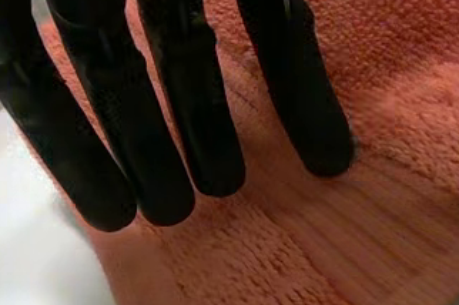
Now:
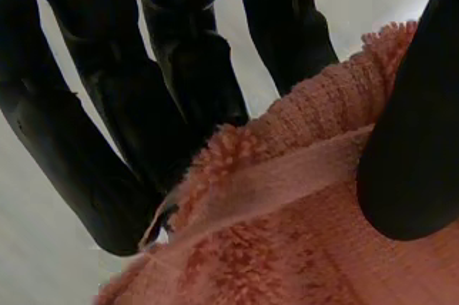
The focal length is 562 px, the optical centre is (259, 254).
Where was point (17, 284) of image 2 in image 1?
out of view
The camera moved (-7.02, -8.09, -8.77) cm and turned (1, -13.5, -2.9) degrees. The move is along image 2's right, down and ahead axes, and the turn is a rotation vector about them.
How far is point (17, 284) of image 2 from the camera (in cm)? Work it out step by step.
Same point in image 1: out of view, so can't triangulate
Depth ≈ 59.9 cm
